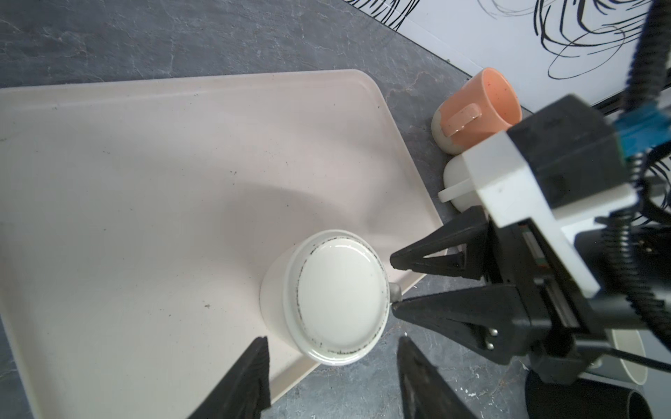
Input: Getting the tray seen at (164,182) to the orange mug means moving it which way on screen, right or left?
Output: Right.
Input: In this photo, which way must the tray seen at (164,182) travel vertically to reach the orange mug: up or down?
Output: Up.
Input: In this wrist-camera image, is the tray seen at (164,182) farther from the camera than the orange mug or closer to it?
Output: Closer.
